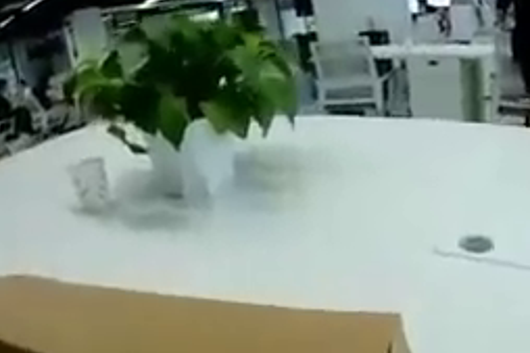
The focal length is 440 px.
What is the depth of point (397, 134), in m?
0.88
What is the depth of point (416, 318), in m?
0.35
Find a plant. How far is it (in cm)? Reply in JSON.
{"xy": [165, 76], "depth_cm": 60.8}
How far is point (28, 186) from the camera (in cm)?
107.6
